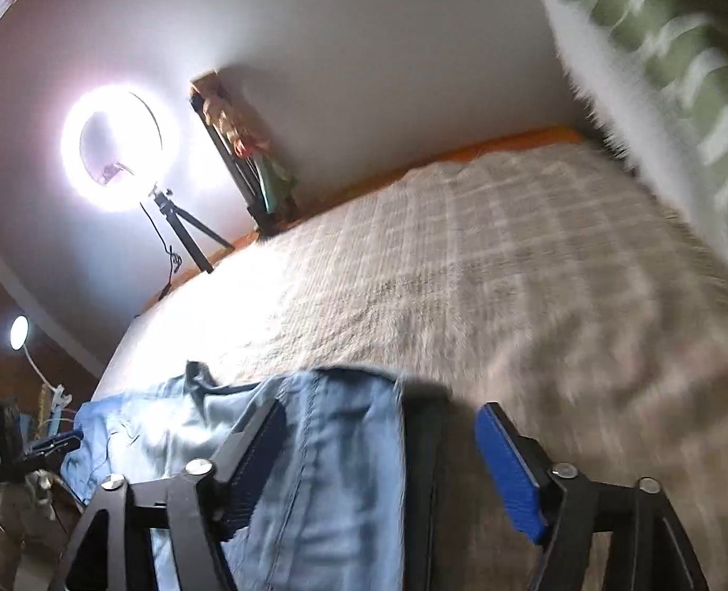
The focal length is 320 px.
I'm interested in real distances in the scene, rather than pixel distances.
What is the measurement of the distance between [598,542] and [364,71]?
585 mm

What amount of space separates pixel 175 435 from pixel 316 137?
485 millimetres

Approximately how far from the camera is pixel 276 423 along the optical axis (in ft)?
0.311

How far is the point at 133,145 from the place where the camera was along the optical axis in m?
0.480

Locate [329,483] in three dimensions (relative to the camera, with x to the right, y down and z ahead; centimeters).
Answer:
(-2.1, 10.8, 16.4)

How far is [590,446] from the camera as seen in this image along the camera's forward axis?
120 mm

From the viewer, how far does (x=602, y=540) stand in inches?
3.29

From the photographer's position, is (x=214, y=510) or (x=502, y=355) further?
(x=502, y=355)

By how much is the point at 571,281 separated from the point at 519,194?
0.455ft

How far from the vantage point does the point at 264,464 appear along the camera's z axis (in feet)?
0.268

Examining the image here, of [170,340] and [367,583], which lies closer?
[367,583]

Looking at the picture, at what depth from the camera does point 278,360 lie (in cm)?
29.5

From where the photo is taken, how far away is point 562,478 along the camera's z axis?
0.059m

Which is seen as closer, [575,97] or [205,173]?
[575,97]

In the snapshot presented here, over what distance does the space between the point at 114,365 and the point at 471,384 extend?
32.88 inches

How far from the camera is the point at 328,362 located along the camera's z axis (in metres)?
0.263

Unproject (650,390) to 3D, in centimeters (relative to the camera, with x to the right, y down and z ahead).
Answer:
(15.5, 5.0, 11.9)

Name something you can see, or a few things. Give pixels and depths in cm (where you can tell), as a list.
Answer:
- lit ring light [120, 147]
- green-and-white striped pillow [690, 69]
- bed [506, 279]: 22.9 cm
